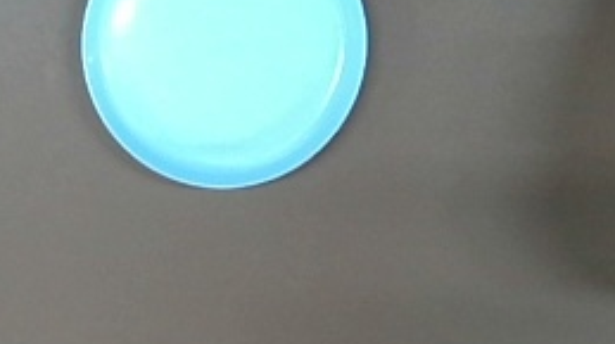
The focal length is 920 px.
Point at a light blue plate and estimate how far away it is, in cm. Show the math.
Position in the image: (224, 15)
Edge pixels: (84, 43), (366, 43)
Apparent size = 366 - 84 = 282 px
True size ≈ 18.5 cm
Depth = focal length · true size / apparent size = 920 · 18.5 / 282 = 60.4 cm
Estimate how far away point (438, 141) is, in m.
0.625
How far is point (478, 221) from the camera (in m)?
0.634
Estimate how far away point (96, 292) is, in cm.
65.3
